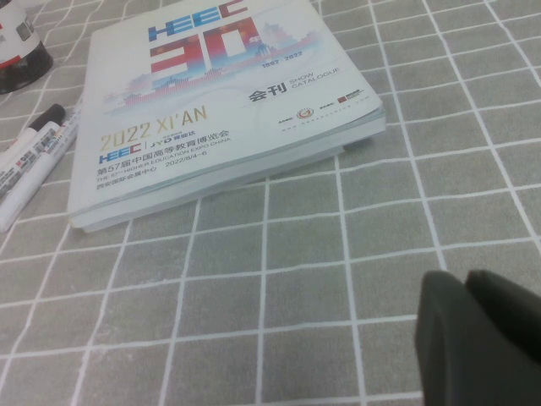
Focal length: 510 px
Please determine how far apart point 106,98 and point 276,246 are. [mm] Roughly 219 mm
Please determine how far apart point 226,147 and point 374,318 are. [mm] Roughly 151 mm
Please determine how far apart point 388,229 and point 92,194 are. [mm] Roughly 193 mm
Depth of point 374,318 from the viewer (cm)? Roughly 25 cm
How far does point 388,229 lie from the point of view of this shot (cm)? Roughly 29 cm
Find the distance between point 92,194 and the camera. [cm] Roughly 34 cm
